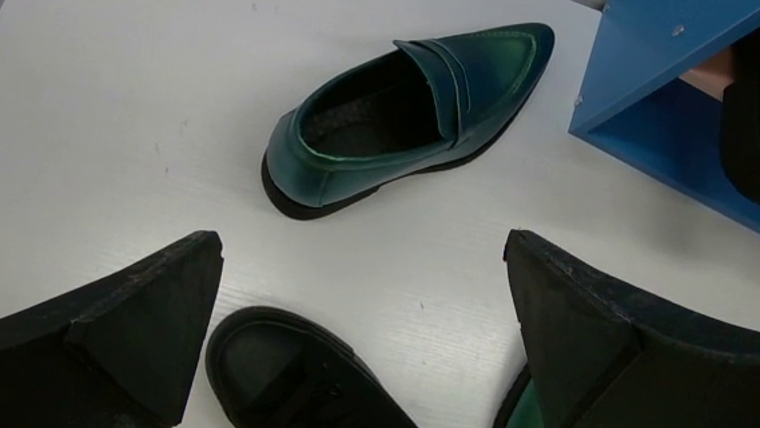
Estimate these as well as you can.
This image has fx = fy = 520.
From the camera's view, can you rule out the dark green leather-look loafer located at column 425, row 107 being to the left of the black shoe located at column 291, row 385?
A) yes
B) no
A
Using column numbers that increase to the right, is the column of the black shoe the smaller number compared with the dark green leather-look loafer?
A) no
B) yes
B
